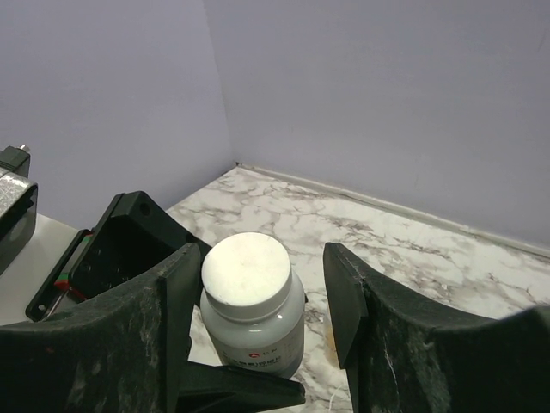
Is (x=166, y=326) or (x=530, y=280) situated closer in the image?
(x=166, y=326)

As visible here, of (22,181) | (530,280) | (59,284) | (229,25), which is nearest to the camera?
(22,181)

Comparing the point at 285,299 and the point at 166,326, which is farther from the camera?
the point at 285,299

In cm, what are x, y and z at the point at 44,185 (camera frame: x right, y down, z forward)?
(-42.1, -4.1, 60.6)

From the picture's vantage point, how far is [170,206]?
2.785ft

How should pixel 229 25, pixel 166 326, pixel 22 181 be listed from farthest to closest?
1. pixel 229 25
2. pixel 22 181
3. pixel 166 326

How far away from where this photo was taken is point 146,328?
0.285 feet

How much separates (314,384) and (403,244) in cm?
31.1

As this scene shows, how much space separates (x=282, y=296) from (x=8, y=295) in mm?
114

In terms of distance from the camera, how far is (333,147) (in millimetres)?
757

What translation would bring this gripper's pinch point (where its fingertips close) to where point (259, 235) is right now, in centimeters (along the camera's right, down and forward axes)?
(-0.1, -0.6, 0.8)

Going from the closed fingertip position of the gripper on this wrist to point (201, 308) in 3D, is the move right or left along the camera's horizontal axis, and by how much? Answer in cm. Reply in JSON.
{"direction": "left", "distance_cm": 2.9}

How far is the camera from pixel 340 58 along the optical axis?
64.3 cm

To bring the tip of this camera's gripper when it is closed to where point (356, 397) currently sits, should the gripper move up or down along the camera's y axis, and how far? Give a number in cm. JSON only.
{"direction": "down", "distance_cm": 3.7}

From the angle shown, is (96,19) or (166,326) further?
(96,19)

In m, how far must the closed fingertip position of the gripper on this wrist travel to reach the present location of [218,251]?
0.020

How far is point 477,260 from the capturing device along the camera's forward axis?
0.571 meters

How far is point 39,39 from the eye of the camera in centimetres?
54.3

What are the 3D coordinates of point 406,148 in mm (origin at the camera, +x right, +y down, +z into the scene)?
(251, -116, 654)

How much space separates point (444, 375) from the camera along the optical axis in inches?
2.15

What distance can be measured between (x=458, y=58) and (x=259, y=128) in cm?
47.9

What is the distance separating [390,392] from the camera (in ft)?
0.242

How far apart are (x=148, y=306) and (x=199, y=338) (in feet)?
1.465

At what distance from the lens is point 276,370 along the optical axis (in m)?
0.170

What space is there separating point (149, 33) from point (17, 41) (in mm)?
240

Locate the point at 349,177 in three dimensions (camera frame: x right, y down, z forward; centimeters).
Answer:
(16.6, -6.9, 77.3)

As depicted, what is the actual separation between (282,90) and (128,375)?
0.754 meters
